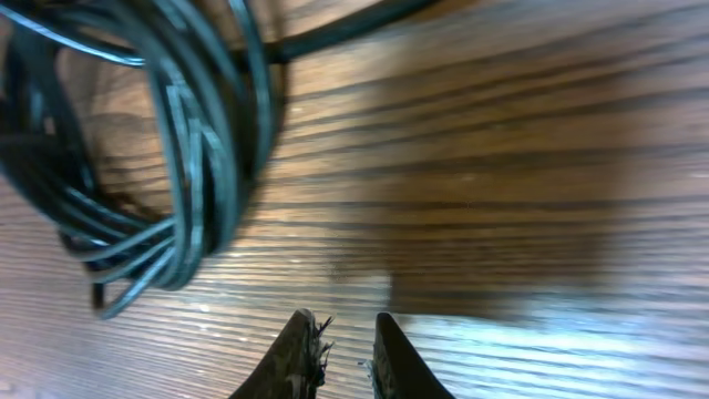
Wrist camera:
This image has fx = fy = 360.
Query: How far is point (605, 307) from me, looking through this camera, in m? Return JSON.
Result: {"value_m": 0.081}
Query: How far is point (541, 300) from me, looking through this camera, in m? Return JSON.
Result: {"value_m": 0.086}
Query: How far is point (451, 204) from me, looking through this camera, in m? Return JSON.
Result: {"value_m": 0.087}
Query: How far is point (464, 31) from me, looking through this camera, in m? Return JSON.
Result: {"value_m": 0.074}
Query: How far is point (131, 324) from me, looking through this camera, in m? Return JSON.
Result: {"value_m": 0.167}
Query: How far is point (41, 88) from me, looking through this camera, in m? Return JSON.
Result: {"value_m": 0.113}
